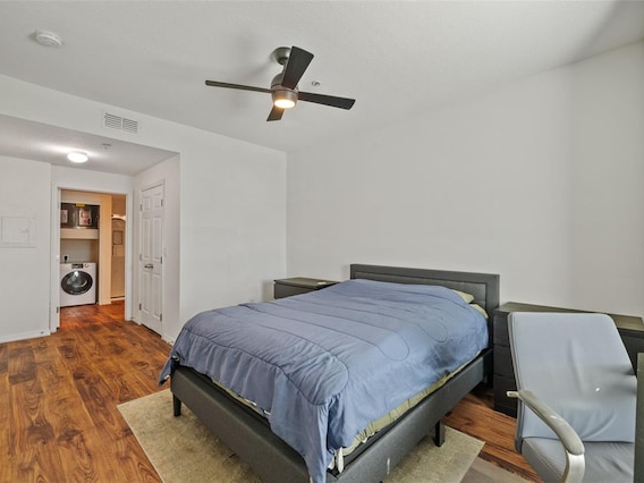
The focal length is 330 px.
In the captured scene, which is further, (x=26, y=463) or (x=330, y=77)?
(x=330, y=77)

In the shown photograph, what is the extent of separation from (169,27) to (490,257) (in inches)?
126

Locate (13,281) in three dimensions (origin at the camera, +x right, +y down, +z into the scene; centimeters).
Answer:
(-399, 52, 424)

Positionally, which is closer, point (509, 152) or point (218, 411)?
point (218, 411)

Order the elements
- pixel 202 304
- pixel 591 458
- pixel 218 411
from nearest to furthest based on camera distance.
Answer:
pixel 591 458, pixel 218 411, pixel 202 304

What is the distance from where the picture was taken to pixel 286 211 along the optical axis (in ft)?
17.4

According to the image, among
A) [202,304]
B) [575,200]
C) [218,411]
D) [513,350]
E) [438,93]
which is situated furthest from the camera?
[202,304]

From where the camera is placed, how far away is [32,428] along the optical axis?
2301 millimetres

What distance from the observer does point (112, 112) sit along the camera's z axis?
11.2 feet

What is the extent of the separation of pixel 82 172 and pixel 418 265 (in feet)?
16.2

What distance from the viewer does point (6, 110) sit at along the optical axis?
2.81m

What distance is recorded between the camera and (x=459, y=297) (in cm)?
292

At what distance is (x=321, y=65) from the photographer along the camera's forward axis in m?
2.63

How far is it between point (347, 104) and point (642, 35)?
210cm

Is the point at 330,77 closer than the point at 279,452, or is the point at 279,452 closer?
the point at 279,452

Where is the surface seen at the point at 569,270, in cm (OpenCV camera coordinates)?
(203, 24, 270)

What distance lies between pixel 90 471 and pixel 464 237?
11.1 feet

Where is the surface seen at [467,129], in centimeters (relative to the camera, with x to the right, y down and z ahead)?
(145, -111, 329)

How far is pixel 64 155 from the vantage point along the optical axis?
411 centimetres

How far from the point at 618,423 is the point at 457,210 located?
2.25 metres

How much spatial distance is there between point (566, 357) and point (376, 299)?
162 centimetres

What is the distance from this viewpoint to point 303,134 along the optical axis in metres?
4.35

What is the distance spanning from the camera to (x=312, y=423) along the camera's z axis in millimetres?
1395
